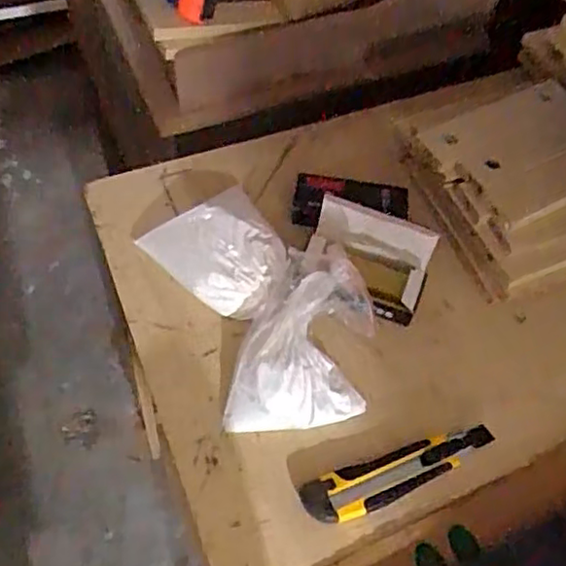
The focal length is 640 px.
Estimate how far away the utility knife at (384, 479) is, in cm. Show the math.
Edges: (306, 509), (495, 438)
Real size parallel to the image plane ~ 17.4 cm
Apparent size = sqrt((495 - 306)**2 + (509 - 438)**2) = 202 px
Depth = focal length * real size / apparent size = 640 * 17.4 / 202 = 55.1 cm
